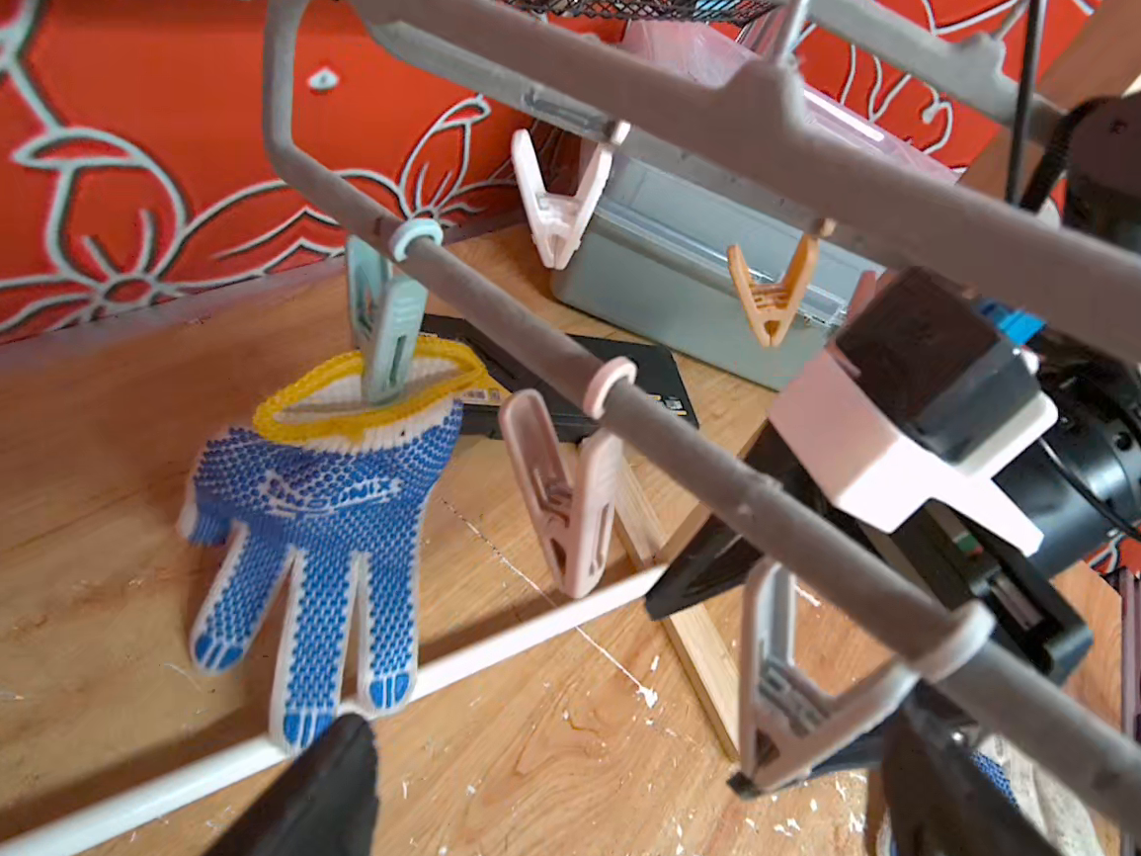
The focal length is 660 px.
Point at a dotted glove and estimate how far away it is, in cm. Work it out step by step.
Location: (324, 511)
Endpoints: (185, 498), (418, 560)
Size in the image = √((418 − 185)² + (560 − 498)²) = 241 px
Real size ≈ 10.8 cm
Distance = focal length × real size / size in the image = 660 × 10.8 / 241 = 29.6 cm
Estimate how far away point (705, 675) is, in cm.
42.7
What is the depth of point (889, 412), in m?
0.14
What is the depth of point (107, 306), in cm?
41.3
